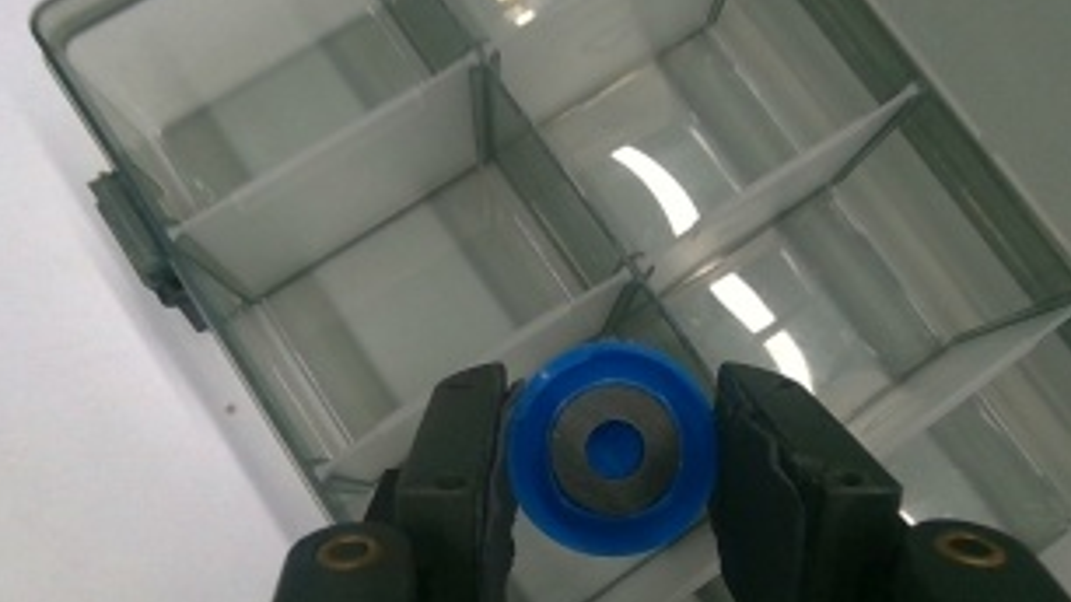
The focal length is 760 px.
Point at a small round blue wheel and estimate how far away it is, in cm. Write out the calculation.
Location: (610, 439)
Opposite edges: (610, 344), (610, 554)
Size in pixels = 554 - 344 = 210 px
Physical size ≈ 2.5 cm
Distance from the camera = focal length * physical size / size in pixels = 760 * 2.5 / 210 = 9.0 cm
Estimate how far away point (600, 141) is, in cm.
17.8
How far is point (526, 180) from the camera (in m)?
0.158
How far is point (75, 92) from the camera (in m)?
0.132
